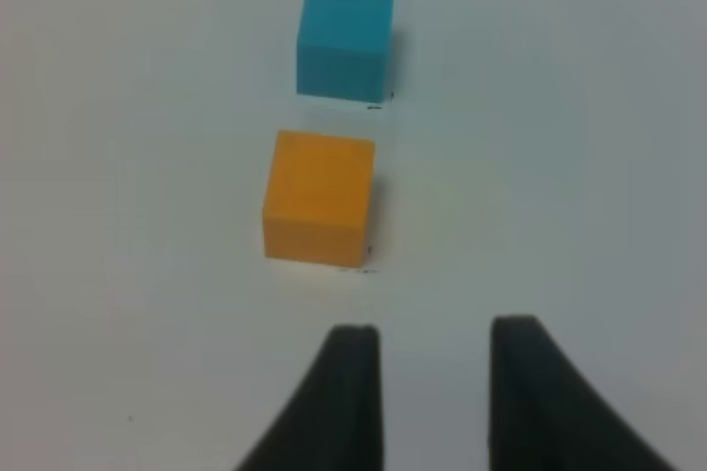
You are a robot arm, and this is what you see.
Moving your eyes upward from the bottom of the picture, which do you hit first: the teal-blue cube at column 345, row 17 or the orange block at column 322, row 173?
the orange block
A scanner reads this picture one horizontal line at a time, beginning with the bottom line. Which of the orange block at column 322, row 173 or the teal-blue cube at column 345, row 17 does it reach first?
the orange block
